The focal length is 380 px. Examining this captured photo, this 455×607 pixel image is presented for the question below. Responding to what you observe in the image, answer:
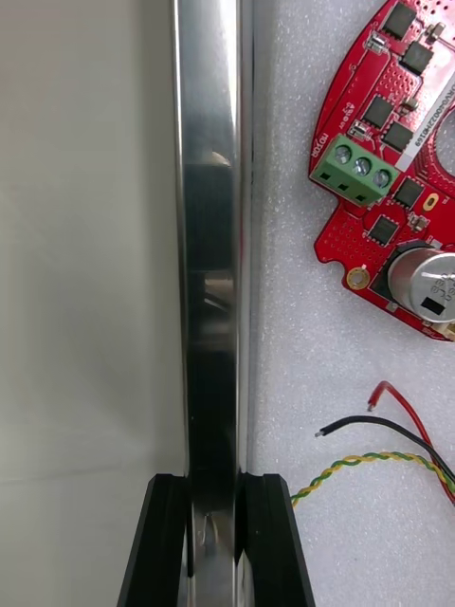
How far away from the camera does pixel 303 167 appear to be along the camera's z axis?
3.95 inches

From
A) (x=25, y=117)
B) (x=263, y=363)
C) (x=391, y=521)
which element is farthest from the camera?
(x=391, y=521)

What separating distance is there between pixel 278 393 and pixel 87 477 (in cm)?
7.0

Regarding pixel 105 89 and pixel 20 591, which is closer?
pixel 105 89

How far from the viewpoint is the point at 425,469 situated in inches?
5.23

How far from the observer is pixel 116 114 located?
95mm

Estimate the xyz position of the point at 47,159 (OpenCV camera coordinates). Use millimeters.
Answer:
(-45, -37, 97)

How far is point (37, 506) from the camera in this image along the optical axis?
0.127 meters

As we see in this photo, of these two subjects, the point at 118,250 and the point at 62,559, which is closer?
the point at 118,250

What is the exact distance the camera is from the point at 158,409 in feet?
0.396

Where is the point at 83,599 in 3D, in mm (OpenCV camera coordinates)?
(-52, 113, 141)

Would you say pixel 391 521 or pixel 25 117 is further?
pixel 391 521

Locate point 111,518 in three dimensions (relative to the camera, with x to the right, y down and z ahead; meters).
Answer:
(-0.038, 0.076, 0.131)

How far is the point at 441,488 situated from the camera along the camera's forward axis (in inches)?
5.38

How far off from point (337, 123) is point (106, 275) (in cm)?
7.4

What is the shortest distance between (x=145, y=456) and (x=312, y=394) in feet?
0.195

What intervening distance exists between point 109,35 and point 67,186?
38 mm

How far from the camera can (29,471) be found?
122 mm

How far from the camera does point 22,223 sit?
3.95 inches

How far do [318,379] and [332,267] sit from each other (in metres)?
0.036

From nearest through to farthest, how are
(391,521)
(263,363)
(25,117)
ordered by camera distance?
(25,117) → (263,363) → (391,521)

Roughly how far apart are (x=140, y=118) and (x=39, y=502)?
0.415ft

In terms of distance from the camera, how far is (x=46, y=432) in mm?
119
